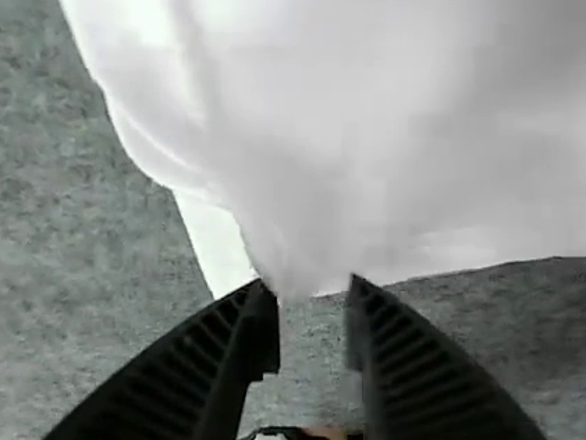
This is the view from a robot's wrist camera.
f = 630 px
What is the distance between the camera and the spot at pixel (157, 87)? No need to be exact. 13 cm
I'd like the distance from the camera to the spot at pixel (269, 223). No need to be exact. 15 cm
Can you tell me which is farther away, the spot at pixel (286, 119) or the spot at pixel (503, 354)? The spot at pixel (503, 354)
